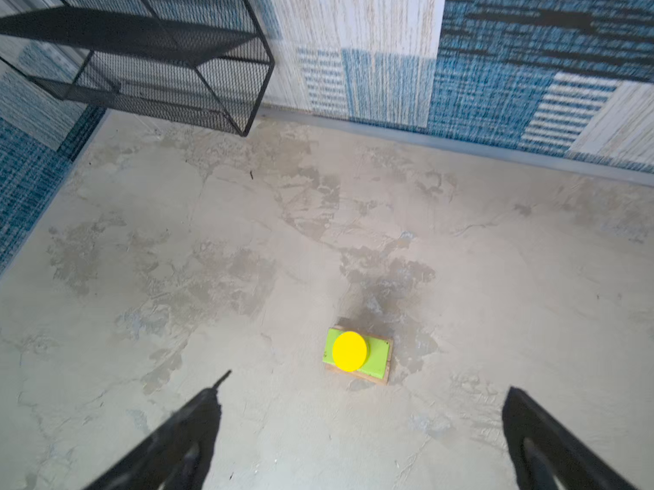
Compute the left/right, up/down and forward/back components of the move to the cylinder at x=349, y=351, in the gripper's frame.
left: 0.8 cm, down: 10.8 cm and forward: 12.9 cm

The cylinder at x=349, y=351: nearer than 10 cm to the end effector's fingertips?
no

